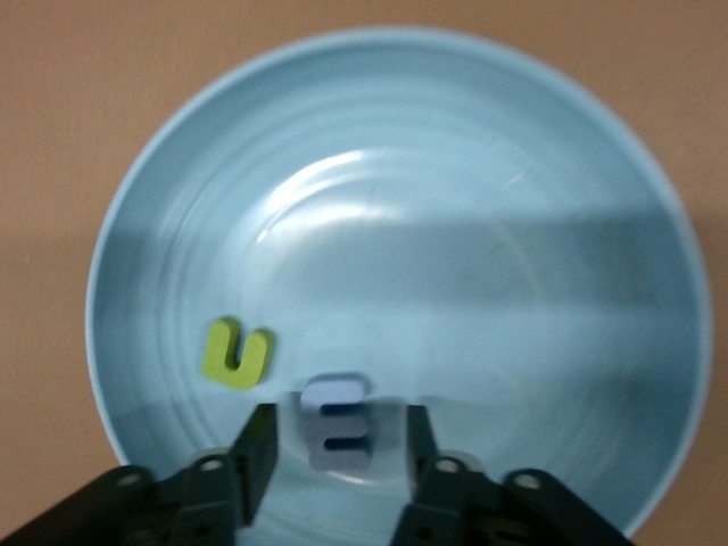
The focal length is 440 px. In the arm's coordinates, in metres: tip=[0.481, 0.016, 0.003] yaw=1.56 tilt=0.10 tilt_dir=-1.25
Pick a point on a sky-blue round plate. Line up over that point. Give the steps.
Sky-blue round plate: at (479, 229)
Going straight down, the gripper lands at: (339, 444)
Offset right in the image: about 0.050 m
Offset up in the image: about 0.080 m
Image right, in the arm's axes = (cos(yaw), sin(yaw)) = (cos(1.56), sin(1.56)) = (0.011, 1.000)
Image up, in the arm's axes = (-sin(yaw), cos(yaw)) = (-1.000, 0.011)
Move = offset right * image right + offset up * image up = 0.050 * (0.011, 1.000) + 0.080 * (-1.000, 0.011) = (-0.079, 0.051) m
Goal = tip + move = (0.481, 0.016) + (-0.079, 0.051) = (0.402, 0.067) m
Distance to move = sqrt((-0.079)^2 + 0.051^2) = 0.094 m
Lined up before moving (within 0.02 m)? 0.094 >= 0.02, so no
